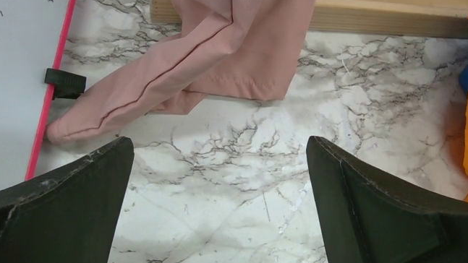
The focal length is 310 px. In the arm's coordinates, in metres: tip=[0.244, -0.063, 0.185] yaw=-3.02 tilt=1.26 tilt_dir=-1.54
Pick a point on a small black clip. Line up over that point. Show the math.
Small black clip: at (68, 82)
Spot straight below the gripper: (177, 186)
Error right in the picture ≈ -0.103 m
Error up in the picture ≈ 0.076 m
Picture right, in the arm's axes = (cos(yaw), sin(yaw)) = (cos(-3.02), sin(-3.02)) = (-0.993, -0.121)
Picture up, in the arm's axes = (-sin(yaw), cos(yaw)) = (0.121, -0.993)
Move = error right × picture right + error up × picture up = -0.103 × (-0.993, -0.121) + 0.076 × (0.121, -0.993) = (0.111, -0.063) m
Goal = tip + move = (0.244, -0.063) + (0.111, -0.063) = (0.355, -0.126) m
Length of the move = √(0.111² + (-0.063)²) = 0.128 m
Lined up to begin with (within 0.02 m)? 0.128 ≥ 0.02, so no
